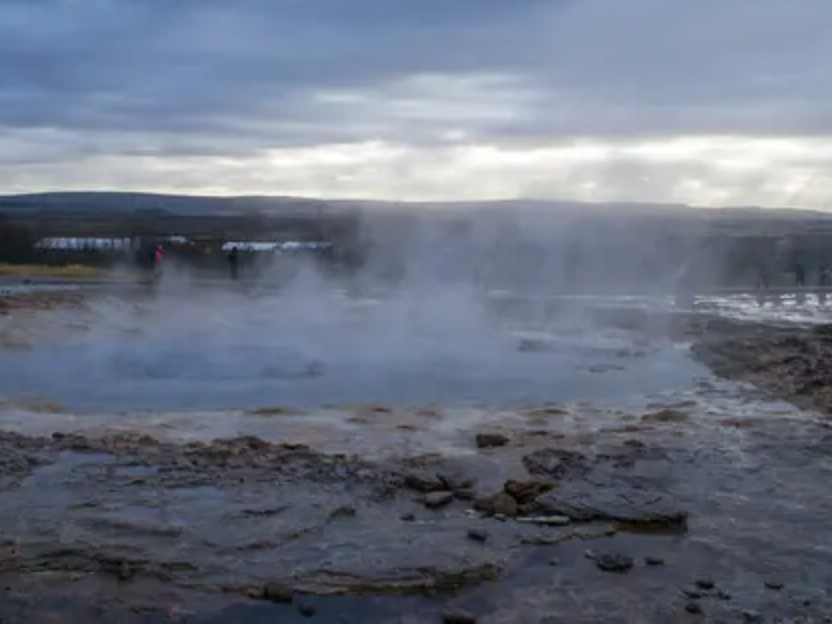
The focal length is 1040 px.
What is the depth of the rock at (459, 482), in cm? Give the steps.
Edges: (438, 478), (476, 480)
Physical span ≈ 25.5 cm
Span in the image = √((476 − 438)² + (480 − 478)²) = 38 px
Distance from the camera = focal length × physical span / span in the image = 1040 × 25.5 / 38 = 697.9 cm
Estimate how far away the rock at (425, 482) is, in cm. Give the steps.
Edges: (402, 479), (448, 487)
Physical span ≈ 30.6 cm
Span in the image = √((448 − 402)² + (487 − 479)²) = 47 px
Distance from the camera = focal length × physical span / span in the image = 1040 × 30.6 / 47 = 677.1 cm
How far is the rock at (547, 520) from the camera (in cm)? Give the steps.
Edges: (516, 519), (571, 521)
Physical span ≈ 31.8 cm
Span in the image = √((571 − 516)² + (521 − 519)²) = 55 px
Distance from the camera = focal length × physical span / span in the image = 1040 × 31.8 / 55 = 601.3 cm
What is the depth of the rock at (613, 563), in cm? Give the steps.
Edges: (587, 556), (634, 560)
Physical span ≈ 24.4 cm
Span in the image = √((634 − 587)² + (560 − 556)²) = 47 px
Distance from the camera = focal length × physical span / span in the image = 1040 × 24.4 / 47 = 539.9 cm
